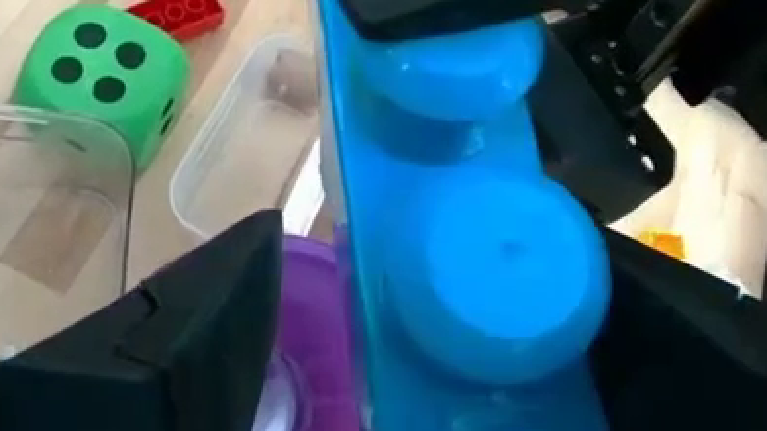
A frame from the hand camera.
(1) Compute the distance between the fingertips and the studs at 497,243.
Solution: 3.6 centimetres
